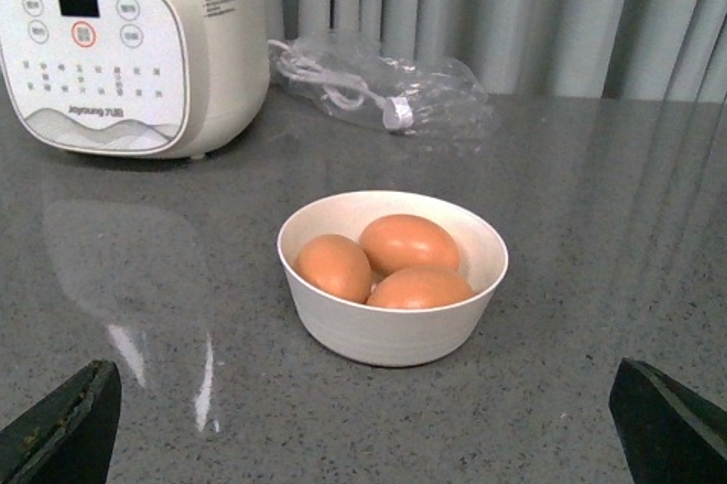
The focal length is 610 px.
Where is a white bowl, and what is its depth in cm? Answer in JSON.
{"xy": [376, 337], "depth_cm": 28.1}
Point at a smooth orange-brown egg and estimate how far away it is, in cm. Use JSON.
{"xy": [397, 241], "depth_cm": 33.6}
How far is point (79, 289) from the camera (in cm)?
35.9
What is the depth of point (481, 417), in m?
0.28
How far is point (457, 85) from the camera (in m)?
0.57
